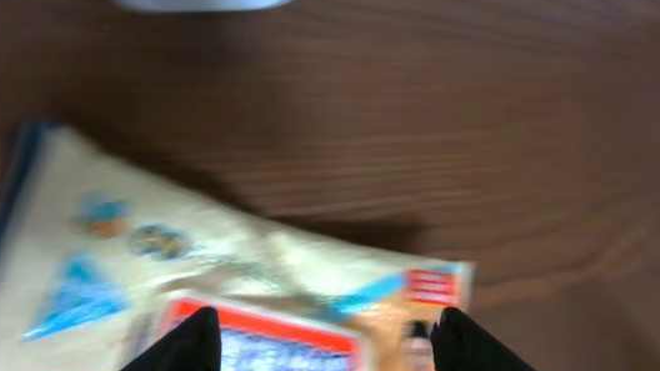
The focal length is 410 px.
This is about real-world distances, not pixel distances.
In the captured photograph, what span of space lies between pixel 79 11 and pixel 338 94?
13.3 centimetres

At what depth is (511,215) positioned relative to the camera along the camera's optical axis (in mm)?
288

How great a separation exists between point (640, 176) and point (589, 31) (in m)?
0.137

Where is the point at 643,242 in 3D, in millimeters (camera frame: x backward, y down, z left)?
(-356, 51, -275)

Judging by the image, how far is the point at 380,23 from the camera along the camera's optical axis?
25.5cm

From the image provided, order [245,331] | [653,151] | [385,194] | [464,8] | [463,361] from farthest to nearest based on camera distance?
[653,151]
[464,8]
[385,194]
[245,331]
[463,361]

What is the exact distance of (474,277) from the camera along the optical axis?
268mm

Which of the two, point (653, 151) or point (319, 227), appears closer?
point (319, 227)

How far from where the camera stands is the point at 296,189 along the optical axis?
0.720 feet

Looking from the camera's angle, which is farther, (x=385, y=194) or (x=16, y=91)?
(x=385, y=194)

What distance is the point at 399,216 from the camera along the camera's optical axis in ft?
0.809

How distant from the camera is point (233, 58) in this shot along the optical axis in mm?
210

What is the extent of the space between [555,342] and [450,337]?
27.3 centimetres

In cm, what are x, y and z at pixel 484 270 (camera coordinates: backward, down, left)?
(-27.2, 5.7, -10.3)

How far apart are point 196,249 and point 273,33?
12.5 centimetres

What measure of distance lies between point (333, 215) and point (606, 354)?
0.867ft

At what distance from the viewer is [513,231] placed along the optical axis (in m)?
0.287

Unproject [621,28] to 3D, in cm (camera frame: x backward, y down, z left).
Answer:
(-37.6, -14.6, -27.0)

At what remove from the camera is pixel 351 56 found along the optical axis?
0.243m

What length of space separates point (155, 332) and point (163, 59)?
4.95 inches

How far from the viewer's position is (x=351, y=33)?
0.803 ft

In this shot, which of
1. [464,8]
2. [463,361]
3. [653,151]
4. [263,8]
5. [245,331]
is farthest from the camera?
[653,151]

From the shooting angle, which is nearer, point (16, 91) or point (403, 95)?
point (16, 91)
